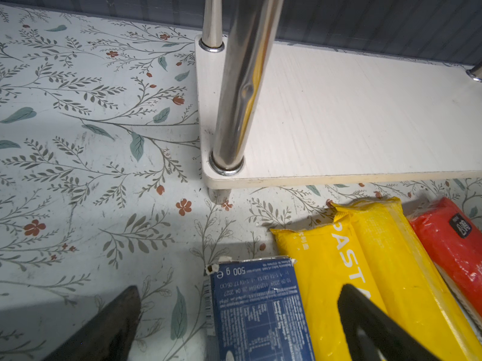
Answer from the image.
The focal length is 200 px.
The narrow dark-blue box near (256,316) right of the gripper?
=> Yes.
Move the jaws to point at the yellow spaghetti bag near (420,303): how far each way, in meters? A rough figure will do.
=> Right by 0.16 m; down by 0.09 m.
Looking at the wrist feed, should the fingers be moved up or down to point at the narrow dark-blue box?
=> Down.
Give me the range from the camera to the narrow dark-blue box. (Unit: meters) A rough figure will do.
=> Approx. 0.15 m.
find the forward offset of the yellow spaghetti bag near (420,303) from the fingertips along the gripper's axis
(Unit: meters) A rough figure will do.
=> Approx. 0.05 m.
